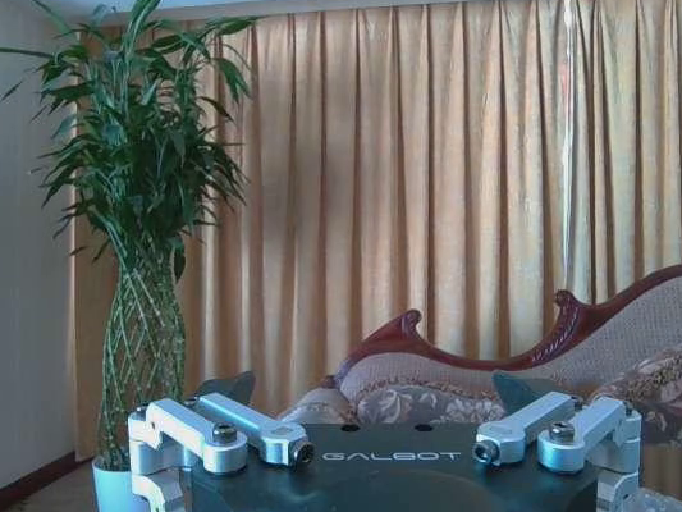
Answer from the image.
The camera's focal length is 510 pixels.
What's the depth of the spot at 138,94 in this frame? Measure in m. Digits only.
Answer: 2.00
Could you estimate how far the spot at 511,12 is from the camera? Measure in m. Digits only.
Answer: 2.41
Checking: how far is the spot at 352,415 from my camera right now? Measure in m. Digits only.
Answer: 1.63
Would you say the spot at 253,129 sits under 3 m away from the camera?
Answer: yes
